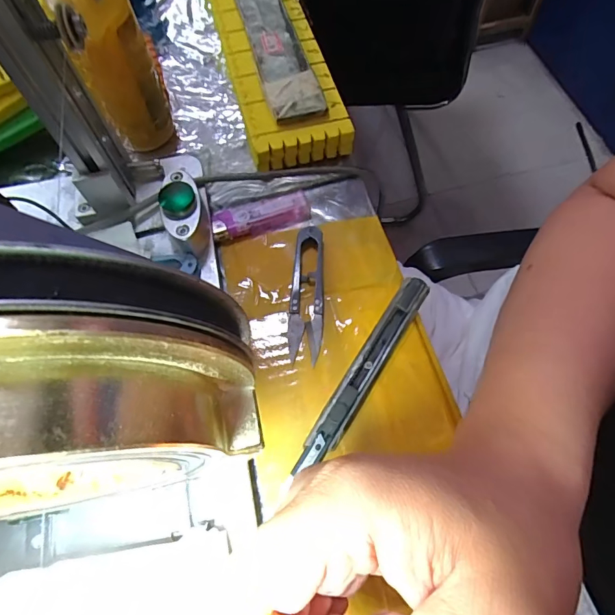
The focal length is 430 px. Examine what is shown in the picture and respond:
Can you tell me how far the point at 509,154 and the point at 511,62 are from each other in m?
0.272

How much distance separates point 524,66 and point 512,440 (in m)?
1.501

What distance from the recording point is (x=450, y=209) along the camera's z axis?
128.8 cm

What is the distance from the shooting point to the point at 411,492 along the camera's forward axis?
0.413ft

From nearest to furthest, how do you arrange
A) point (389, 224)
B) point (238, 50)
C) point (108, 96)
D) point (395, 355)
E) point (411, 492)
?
point (411, 492) → point (395, 355) → point (108, 96) → point (238, 50) → point (389, 224)

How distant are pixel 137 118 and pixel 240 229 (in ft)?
0.409

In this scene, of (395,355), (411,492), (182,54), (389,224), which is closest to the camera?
(411,492)

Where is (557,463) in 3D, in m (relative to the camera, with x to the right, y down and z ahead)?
(0.095, 0.060, 0.163)

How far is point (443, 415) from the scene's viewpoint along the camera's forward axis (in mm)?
267

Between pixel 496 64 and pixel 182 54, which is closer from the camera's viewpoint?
pixel 182 54

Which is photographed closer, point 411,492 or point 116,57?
point 411,492

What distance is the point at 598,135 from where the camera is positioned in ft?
4.545

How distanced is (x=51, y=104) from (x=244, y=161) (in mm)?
156

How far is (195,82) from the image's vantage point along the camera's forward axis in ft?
1.346

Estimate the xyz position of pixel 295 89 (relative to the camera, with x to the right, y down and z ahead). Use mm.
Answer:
(-10, -178, 348)

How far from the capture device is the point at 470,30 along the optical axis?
2.424 ft

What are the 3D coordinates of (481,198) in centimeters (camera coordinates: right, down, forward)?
(53.5, -33.6, 131.3)

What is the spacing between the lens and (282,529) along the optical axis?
4.81 inches

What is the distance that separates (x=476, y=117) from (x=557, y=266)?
125.8 centimetres

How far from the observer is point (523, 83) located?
4.296ft

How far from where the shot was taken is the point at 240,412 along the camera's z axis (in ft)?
0.445

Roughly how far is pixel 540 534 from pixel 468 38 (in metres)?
0.853

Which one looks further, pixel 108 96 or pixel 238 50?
pixel 238 50
